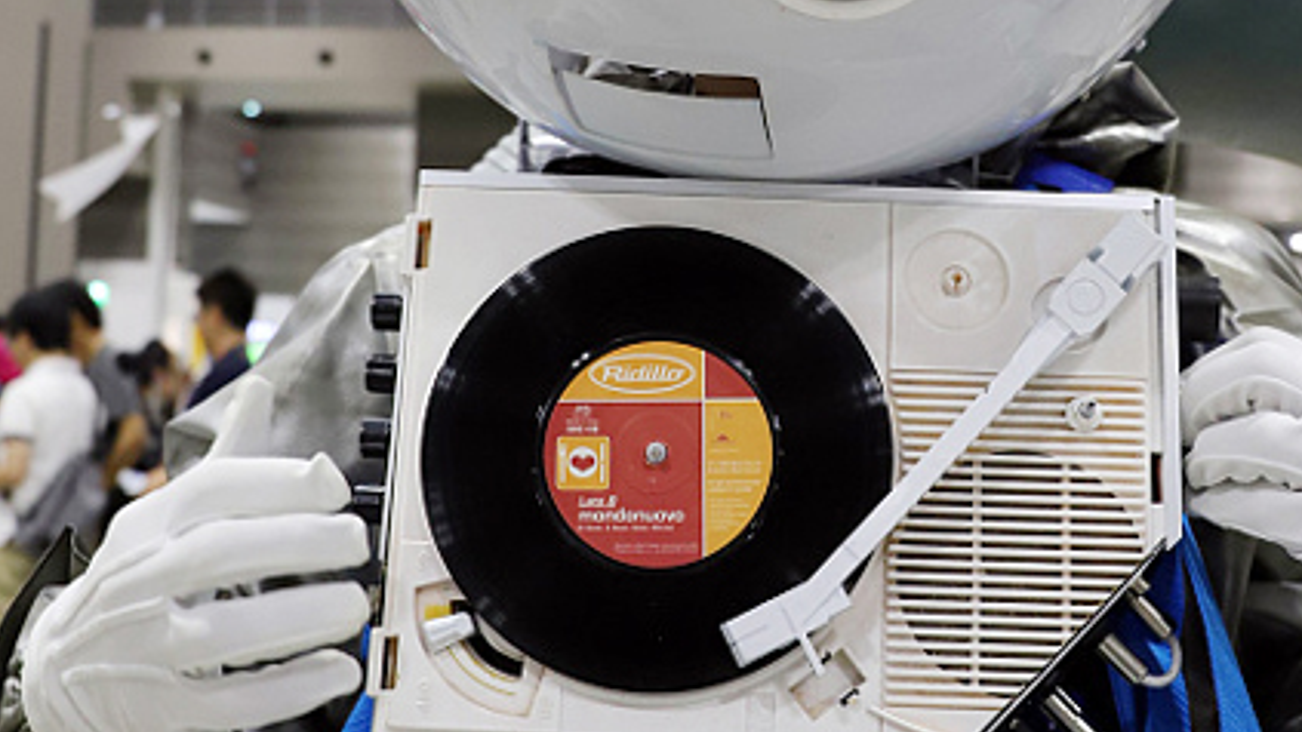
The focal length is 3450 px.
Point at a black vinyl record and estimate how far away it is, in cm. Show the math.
Position in the image: (651, 450)
Endpoints: (478, 610), (817, 290)
Size in pixels = √((817 - 478)² + (610 - 290)²) = 466 px
Physical size ≈ 17.2 cm
Depth = focal length · physical size / size in pixels = 3450 · 17.2 / 466 = 127.3 cm
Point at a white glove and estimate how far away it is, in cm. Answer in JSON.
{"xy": [201, 635], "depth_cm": 125.6}
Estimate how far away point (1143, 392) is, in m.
1.294
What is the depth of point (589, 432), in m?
1.275
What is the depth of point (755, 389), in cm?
128.3
